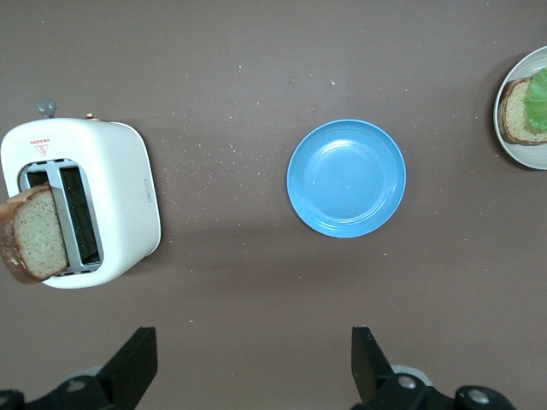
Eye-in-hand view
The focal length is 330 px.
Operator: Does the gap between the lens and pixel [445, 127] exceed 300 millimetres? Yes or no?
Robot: Yes
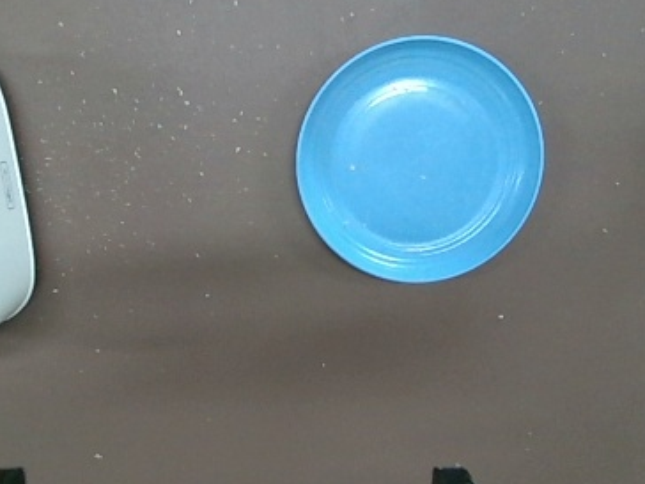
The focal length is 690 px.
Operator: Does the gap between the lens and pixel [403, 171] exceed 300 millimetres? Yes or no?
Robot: Yes
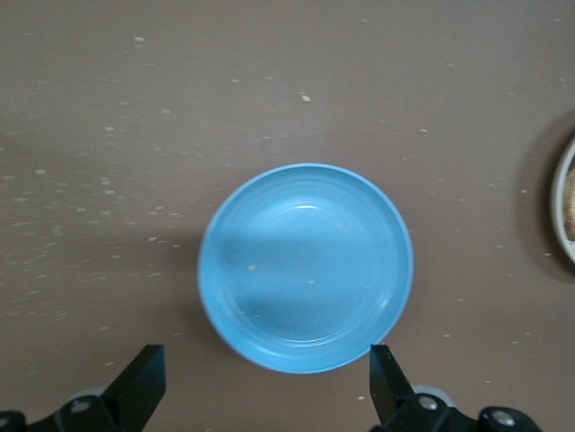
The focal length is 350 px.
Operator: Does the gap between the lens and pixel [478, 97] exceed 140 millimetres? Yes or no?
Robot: Yes
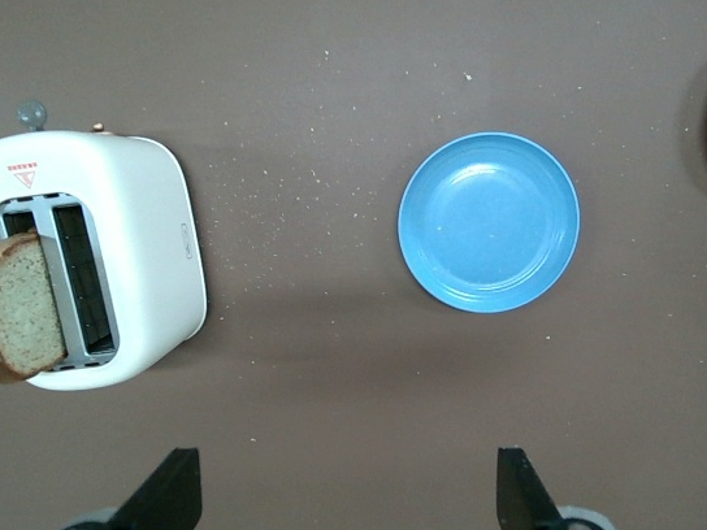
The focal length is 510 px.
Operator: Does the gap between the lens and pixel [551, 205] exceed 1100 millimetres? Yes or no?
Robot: No
